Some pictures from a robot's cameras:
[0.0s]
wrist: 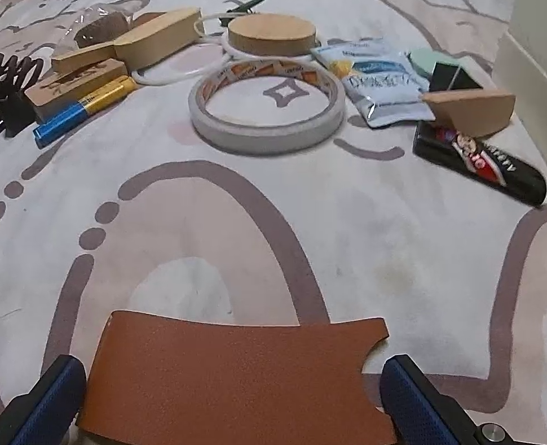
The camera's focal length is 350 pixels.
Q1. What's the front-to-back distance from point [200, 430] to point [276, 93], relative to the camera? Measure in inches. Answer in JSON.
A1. {"estimate_in": 4}

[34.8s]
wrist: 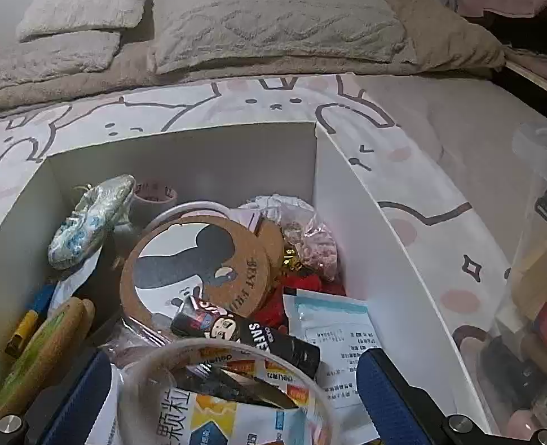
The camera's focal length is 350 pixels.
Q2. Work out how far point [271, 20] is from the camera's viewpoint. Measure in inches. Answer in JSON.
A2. {"estimate_in": 30}

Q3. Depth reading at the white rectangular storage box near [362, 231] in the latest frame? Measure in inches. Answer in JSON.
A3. {"estimate_in": 9}

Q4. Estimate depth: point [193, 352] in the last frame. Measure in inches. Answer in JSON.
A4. {"estimate_in": 5}

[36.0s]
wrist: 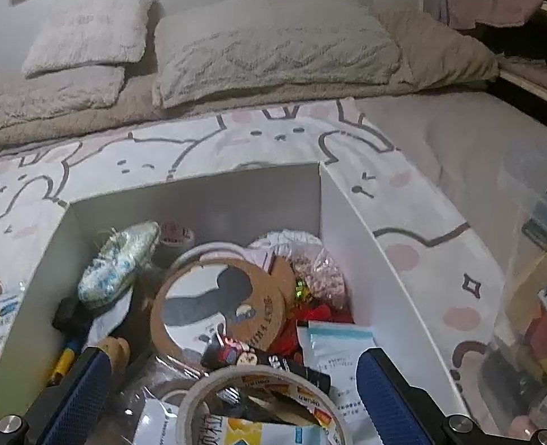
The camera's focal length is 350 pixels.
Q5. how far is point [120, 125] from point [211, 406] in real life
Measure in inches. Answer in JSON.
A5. {"estimate_in": 32}

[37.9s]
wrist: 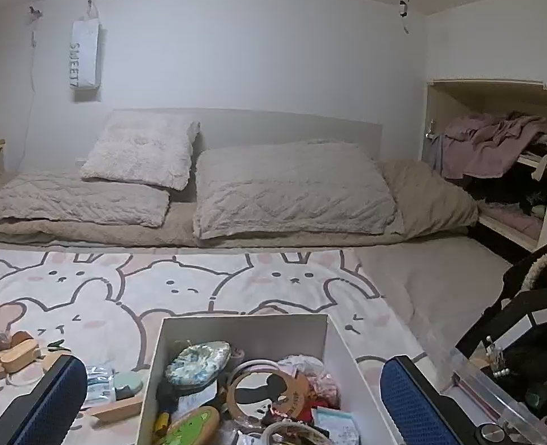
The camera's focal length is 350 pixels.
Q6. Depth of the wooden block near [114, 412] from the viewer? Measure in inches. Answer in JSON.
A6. {"estimate_in": 16}

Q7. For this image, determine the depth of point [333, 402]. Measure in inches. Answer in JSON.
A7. {"estimate_in": 17}

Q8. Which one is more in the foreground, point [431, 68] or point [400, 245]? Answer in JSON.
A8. {"estimate": "point [400, 245]"}

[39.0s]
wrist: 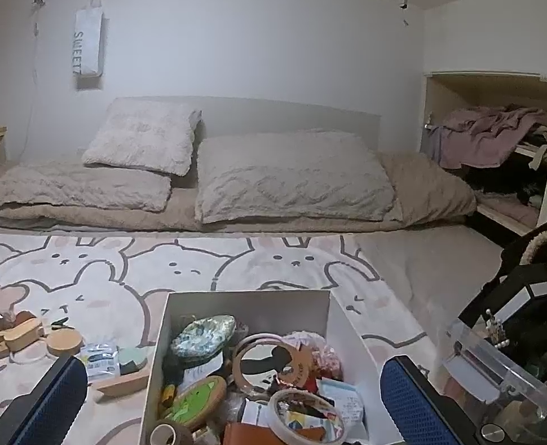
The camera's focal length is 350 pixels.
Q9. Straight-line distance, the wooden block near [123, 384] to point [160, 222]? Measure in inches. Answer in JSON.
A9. {"estimate_in": 26}

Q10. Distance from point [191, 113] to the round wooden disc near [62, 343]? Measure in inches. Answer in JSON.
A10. {"estimate_in": 40}

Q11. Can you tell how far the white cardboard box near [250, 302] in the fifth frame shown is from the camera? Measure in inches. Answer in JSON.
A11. {"estimate_in": 21}

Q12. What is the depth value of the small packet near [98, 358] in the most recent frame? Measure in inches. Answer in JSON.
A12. {"estimate_in": 18}

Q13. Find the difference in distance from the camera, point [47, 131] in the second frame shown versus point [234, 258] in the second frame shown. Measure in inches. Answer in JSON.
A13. {"estimate_in": 14}

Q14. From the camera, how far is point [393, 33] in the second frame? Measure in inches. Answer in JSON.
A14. {"estimate_in": 31}

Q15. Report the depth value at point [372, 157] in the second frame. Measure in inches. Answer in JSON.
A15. {"estimate_in": 19}

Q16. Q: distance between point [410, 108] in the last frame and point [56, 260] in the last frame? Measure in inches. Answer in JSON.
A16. {"estimate_in": 61}

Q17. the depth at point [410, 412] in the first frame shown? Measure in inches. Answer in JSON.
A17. {"estimate_in": 3}

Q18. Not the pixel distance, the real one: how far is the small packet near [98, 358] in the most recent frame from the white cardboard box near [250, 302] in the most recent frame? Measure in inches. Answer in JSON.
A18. {"estimate_in": 10}

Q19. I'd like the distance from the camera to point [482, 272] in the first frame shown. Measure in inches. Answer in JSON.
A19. {"estimate_in": 5}

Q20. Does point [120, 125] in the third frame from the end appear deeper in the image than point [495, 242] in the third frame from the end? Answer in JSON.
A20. {"estimate": true}

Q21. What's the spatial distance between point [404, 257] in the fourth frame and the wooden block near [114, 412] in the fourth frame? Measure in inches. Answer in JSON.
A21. {"estimate_in": 35}

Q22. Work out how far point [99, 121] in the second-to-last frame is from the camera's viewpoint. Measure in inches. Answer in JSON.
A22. {"estimate_in": 50}

